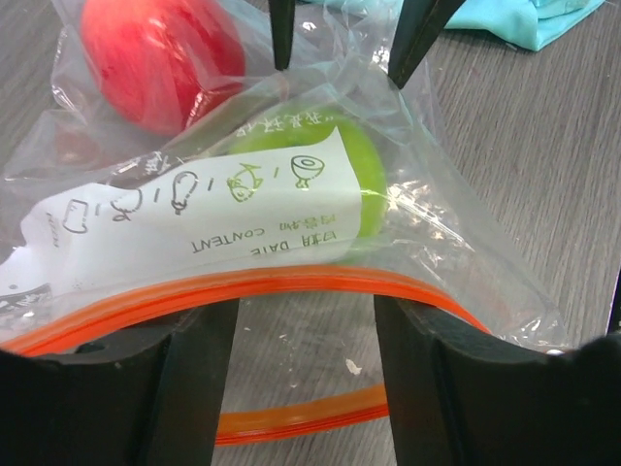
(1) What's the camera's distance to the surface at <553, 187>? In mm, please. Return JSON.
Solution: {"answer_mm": 224}
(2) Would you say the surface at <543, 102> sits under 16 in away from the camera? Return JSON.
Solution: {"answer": true}
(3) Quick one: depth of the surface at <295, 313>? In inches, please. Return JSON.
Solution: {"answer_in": 7.8}
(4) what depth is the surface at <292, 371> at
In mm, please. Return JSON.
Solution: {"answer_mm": 190}
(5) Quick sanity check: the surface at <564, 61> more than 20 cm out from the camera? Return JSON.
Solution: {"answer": true}
